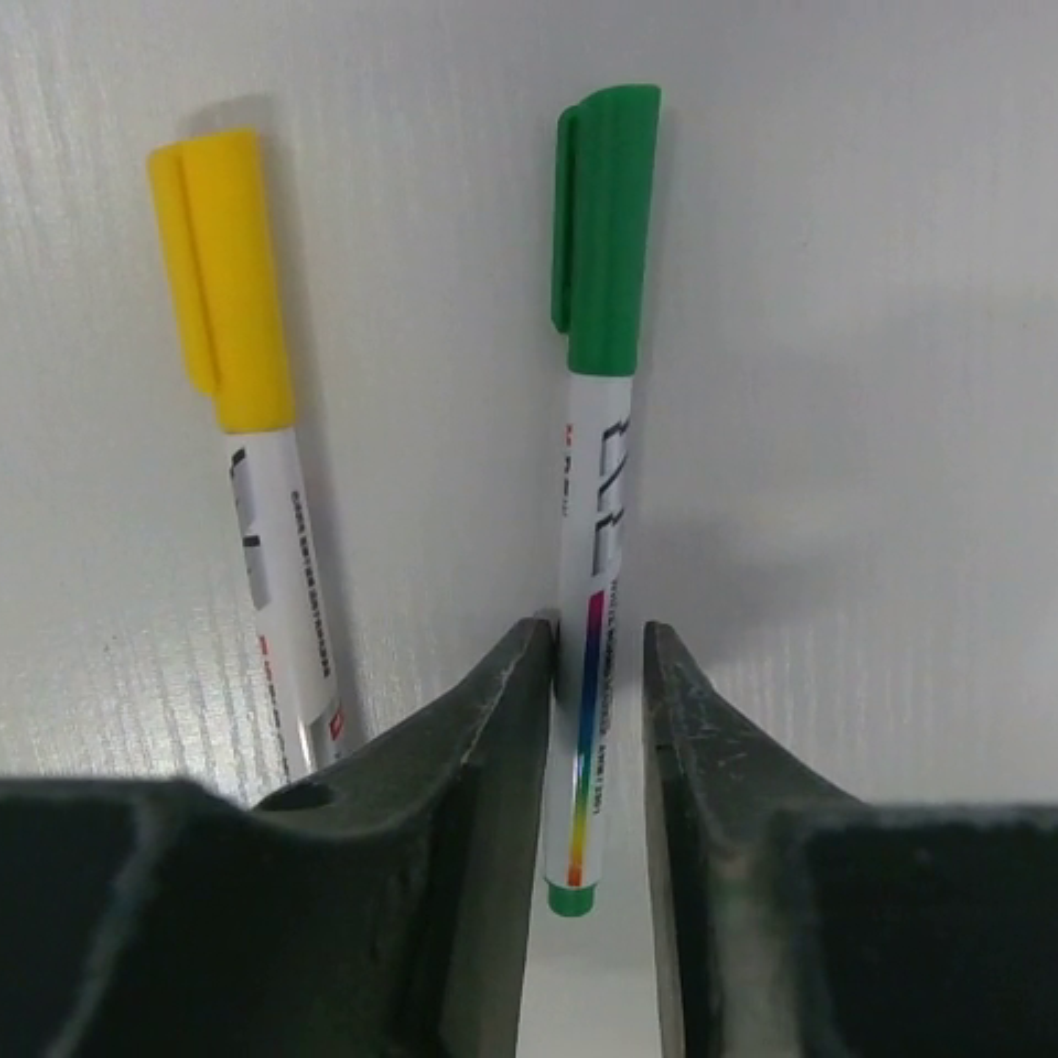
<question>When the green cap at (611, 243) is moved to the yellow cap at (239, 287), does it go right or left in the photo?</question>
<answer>Left</answer>
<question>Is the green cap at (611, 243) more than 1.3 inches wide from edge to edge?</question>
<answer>No</answer>
